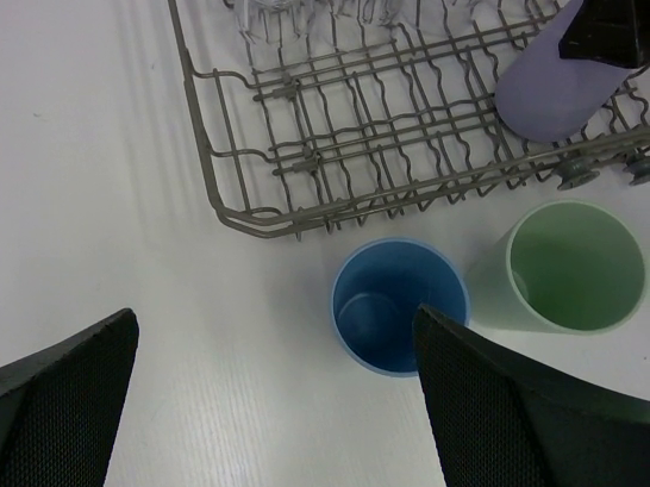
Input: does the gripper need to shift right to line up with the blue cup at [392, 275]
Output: Yep.
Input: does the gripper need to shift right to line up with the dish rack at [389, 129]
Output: Yep.
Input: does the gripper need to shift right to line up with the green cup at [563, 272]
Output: Yep.
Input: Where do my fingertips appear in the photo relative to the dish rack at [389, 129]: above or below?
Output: Below.
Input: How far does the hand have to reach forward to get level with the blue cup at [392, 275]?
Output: About 13.9 centimetres.
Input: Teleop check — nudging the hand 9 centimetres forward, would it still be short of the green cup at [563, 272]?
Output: Yep.
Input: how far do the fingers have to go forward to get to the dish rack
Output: About 30.3 centimetres.
